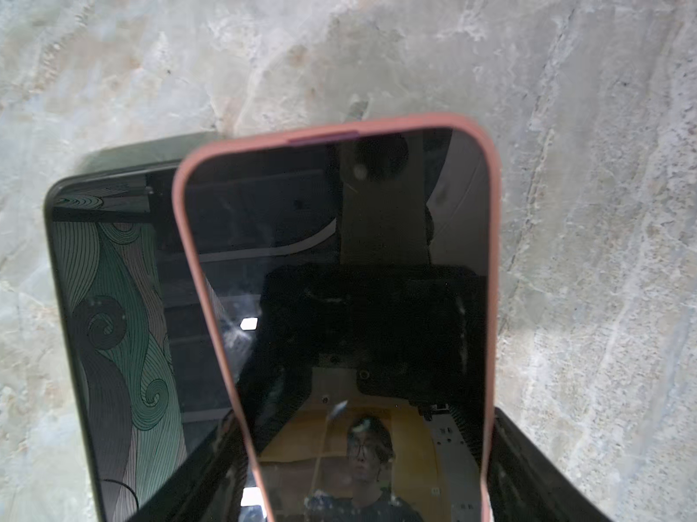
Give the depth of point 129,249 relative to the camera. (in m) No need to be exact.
0.12 meters.
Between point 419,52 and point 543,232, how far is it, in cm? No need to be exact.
8 centimeters.
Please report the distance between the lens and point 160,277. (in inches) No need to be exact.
5 inches.
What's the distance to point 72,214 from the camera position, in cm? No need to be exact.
12 centimeters.
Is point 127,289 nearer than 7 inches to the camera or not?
Yes.
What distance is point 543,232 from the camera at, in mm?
115 millimeters.
